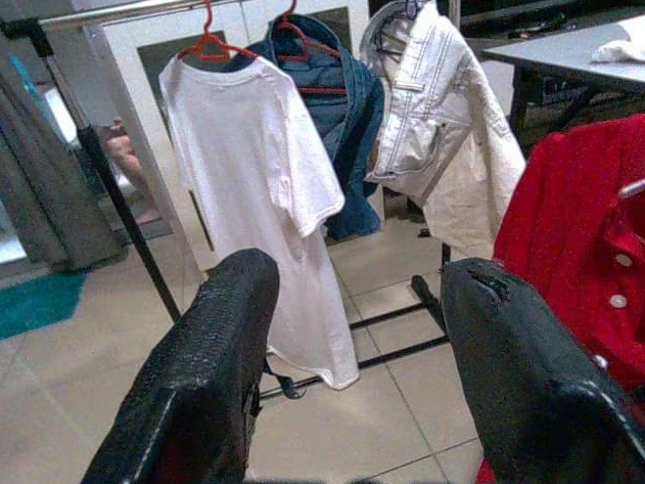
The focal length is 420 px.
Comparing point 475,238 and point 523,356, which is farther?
point 475,238

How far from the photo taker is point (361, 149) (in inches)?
29.94

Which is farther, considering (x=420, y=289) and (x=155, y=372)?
(x=420, y=289)

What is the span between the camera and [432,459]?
87.4 centimetres

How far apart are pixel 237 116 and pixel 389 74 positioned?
0.963ft

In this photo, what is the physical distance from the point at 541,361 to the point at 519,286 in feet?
0.07

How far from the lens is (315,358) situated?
102.4 cm

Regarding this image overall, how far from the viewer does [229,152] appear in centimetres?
78.2

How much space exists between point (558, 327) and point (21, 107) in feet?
5.20

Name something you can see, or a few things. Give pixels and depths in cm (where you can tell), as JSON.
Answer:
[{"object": "white T-shirt", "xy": [256, 190], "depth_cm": 78.8}, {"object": "dark blue garment", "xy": [339, 118], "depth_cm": 71.9}, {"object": "clothes rack", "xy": [118, 11]}, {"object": "white jacket", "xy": [435, 110], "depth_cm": 69.7}]

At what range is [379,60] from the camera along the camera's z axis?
82.9cm

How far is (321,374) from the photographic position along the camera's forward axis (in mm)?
1039

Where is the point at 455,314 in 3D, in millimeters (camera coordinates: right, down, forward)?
(30, 16, 94)

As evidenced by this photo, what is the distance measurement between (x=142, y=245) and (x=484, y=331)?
32.67 inches

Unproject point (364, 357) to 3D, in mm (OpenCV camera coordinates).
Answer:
(113, 309, 1109)

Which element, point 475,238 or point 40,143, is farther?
point 40,143

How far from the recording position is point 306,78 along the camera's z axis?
734mm

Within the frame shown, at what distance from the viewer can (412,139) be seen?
28.51 inches
